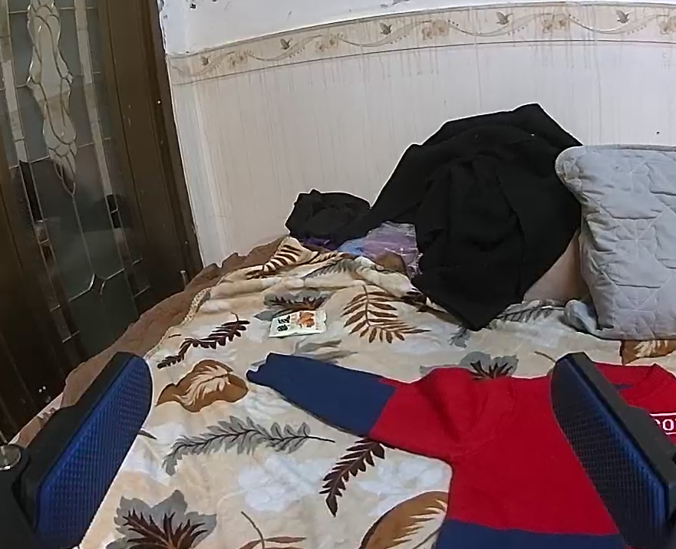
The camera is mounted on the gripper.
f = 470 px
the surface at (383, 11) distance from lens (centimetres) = 105.3
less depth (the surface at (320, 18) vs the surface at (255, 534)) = surface at (255, 534)
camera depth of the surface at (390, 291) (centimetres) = 89.3
